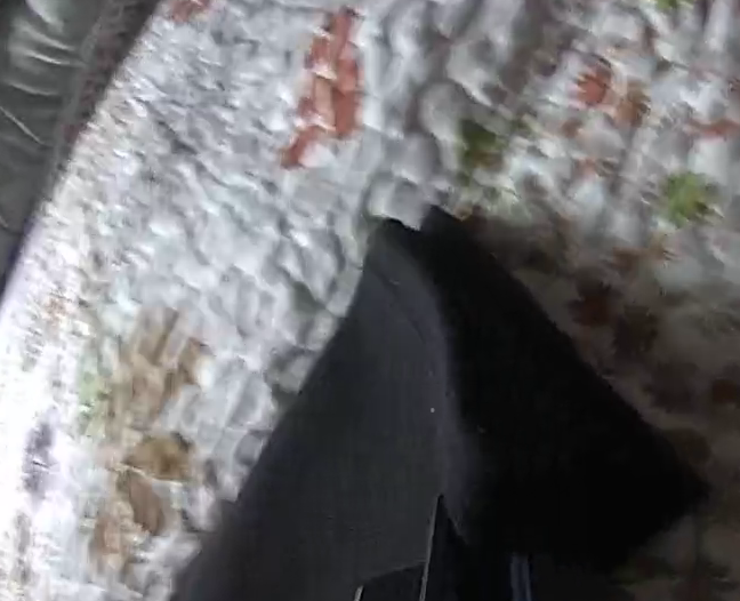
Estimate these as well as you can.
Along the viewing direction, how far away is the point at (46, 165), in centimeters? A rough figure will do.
~86 centimeters
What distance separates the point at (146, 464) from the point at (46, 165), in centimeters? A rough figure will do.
~68 centimeters
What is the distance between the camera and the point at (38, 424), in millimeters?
~535 millimeters
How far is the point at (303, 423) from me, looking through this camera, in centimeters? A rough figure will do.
~21 centimeters
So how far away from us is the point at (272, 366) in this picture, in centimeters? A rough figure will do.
~26 centimeters
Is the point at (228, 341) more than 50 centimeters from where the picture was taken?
no
